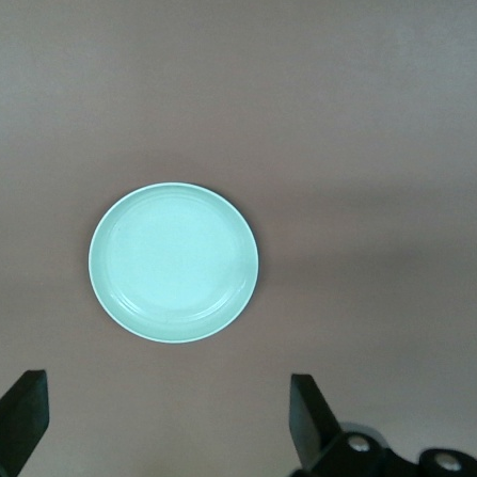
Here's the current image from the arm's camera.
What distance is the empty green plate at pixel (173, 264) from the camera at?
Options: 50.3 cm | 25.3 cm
50.3 cm
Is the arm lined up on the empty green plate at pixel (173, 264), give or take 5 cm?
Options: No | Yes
Yes
